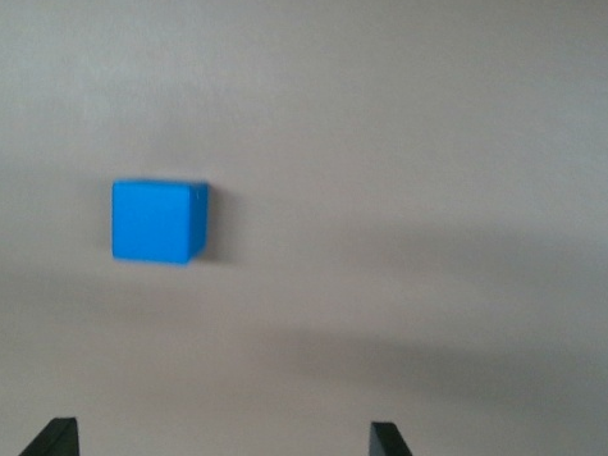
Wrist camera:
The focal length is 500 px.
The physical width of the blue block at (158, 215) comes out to 6.0 cm.
